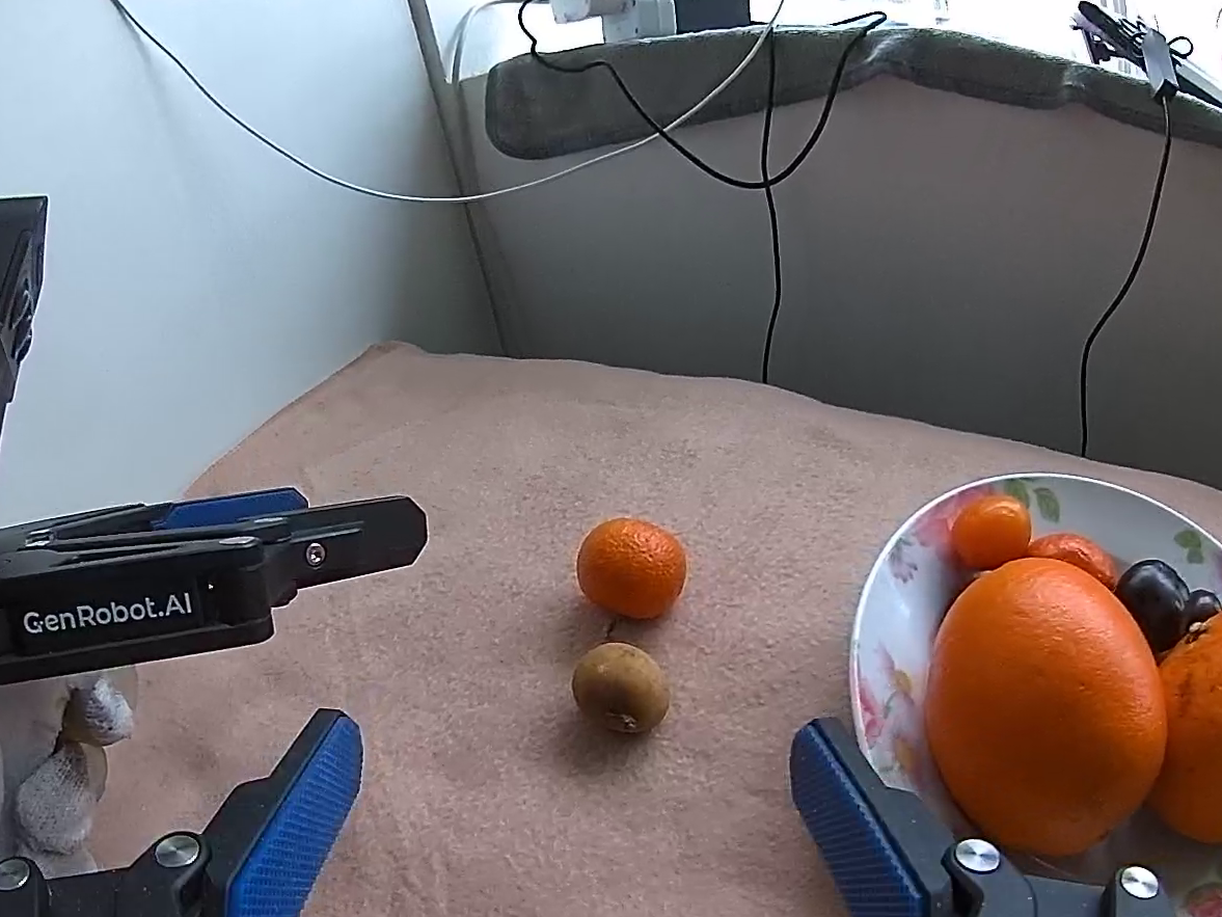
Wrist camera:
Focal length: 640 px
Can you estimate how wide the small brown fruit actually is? 1.2 inches
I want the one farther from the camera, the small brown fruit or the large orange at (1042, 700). the small brown fruit
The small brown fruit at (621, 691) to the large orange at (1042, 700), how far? 4.5 inches
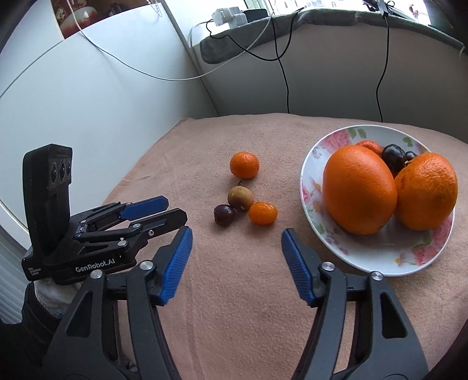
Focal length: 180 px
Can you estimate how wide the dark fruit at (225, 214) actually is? 0.9 inches
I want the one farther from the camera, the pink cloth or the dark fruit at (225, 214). the dark fruit
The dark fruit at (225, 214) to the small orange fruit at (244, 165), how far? 2.5 inches
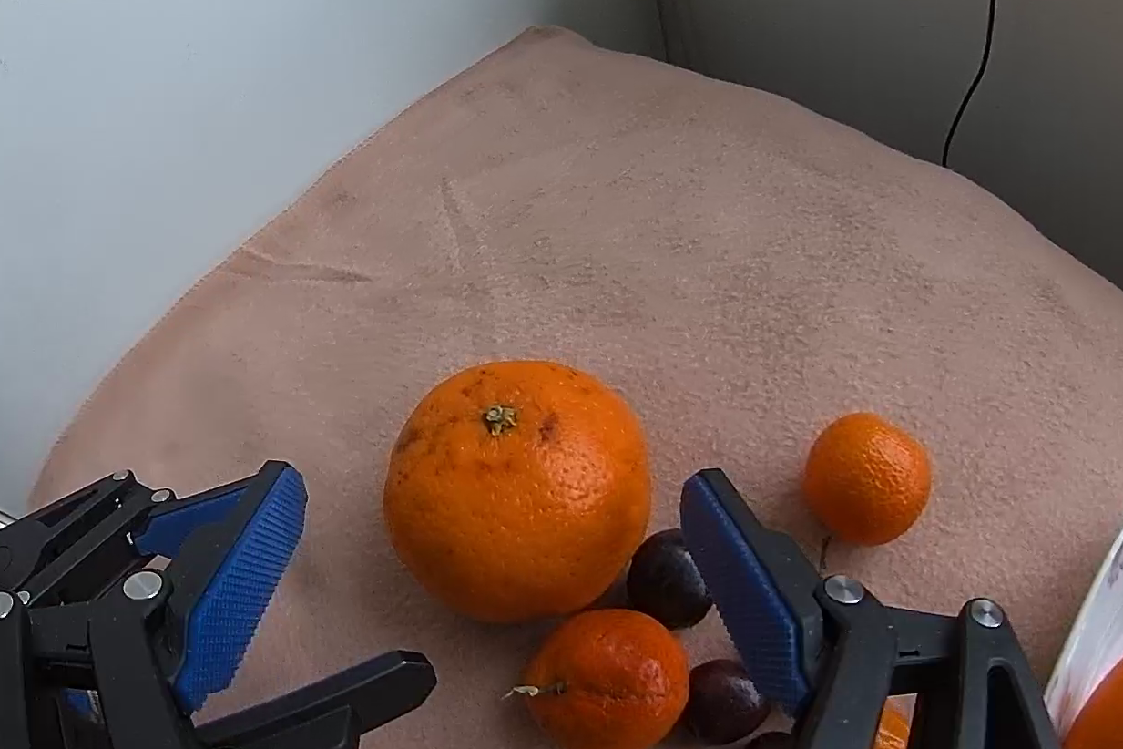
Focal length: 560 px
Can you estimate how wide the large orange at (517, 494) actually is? 2.7 inches
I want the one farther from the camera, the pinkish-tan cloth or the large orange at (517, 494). the pinkish-tan cloth
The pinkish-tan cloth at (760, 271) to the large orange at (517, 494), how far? 5.1 inches
